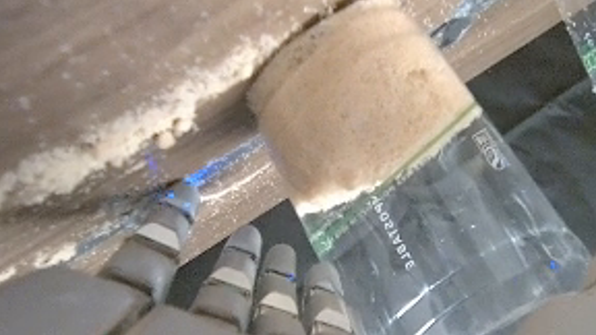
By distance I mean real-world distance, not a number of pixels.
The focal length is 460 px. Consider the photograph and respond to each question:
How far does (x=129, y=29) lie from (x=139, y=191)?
10.0cm

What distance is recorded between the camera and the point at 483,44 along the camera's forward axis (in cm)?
34.9

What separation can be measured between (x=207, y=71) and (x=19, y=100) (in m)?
0.05

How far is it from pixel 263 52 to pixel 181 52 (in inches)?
1.26

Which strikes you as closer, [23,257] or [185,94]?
[185,94]

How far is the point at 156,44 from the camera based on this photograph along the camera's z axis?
10.4 centimetres

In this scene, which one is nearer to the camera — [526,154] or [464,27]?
[464,27]

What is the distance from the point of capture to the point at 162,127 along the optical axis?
14.2 centimetres

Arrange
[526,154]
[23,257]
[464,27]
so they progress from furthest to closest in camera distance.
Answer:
[526,154]
[464,27]
[23,257]

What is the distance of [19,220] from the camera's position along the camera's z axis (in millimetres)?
141

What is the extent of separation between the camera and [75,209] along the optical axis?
0.16m

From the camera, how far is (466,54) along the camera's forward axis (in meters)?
0.35

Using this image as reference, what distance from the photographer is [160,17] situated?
0.318ft

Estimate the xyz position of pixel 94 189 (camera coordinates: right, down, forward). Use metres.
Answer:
(-0.064, 0.007, 0.155)

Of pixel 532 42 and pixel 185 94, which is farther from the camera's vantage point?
pixel 532 42

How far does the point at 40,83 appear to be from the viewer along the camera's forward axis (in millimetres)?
94

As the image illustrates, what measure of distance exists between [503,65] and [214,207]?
387 millimetres

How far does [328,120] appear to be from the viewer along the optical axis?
13.6 centimetres

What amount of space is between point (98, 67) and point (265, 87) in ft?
0.19

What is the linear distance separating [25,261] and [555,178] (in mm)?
509

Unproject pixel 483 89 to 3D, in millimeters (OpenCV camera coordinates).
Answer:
(210, -79, 513)

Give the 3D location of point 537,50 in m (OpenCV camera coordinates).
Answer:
(0.279, -0.124, 0.528)

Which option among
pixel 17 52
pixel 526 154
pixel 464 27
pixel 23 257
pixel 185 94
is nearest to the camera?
pixel 17 52
